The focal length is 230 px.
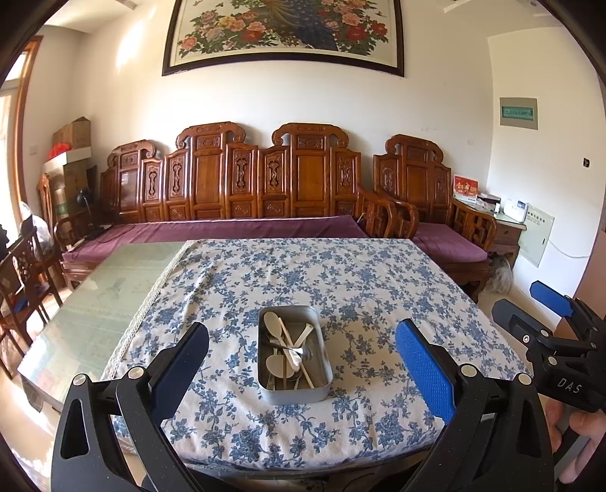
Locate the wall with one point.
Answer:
(125, 56)

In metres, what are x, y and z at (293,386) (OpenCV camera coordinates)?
(-0.017, 0.232, 0.374)

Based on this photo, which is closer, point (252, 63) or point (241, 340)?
point (241, 340)

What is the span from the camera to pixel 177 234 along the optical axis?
4.156ft

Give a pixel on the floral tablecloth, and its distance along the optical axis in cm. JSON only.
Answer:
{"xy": [341, 287], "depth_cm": 66.2}

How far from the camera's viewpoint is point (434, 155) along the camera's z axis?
1502 millimetres

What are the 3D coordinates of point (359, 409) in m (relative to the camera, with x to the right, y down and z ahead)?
(0.098, 0.263, 0.332)

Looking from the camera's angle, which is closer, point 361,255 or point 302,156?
point 361,255

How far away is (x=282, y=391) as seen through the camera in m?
0.316

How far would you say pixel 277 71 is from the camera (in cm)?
123.2

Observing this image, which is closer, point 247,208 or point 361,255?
point 361,255

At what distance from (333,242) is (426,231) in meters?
0.817

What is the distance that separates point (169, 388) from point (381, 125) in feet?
5.969

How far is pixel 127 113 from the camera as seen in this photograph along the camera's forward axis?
3.911ft

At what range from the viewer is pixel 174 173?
4.655 ft

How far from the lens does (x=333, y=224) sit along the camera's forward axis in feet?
4.670

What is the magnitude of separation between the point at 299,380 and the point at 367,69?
1876 millimetres

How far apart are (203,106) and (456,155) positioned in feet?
6.713

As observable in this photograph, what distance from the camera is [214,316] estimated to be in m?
0.529
